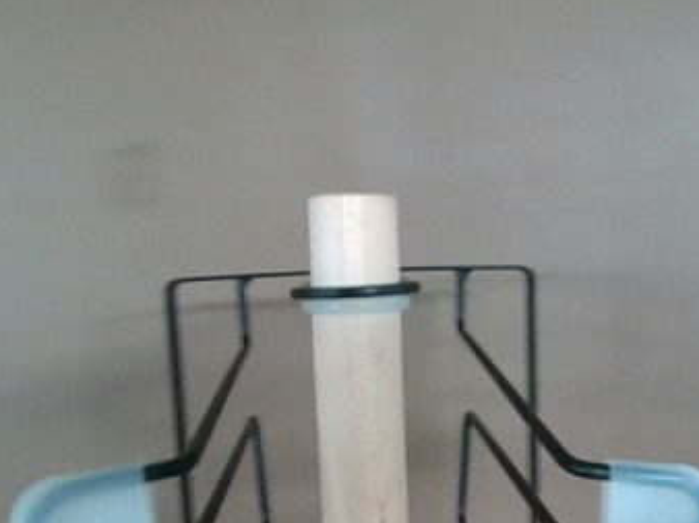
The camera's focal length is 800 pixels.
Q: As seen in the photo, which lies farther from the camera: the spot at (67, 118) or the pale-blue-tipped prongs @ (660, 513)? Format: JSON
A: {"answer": "spot at (67, 118)"}
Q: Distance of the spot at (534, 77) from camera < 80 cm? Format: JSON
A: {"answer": true}
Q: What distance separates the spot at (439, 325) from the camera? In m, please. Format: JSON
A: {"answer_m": 0.379}
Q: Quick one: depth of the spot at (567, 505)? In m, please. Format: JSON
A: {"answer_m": 0.374}
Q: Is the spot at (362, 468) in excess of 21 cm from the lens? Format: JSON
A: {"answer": false}
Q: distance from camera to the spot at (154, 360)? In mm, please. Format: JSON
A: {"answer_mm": 389}
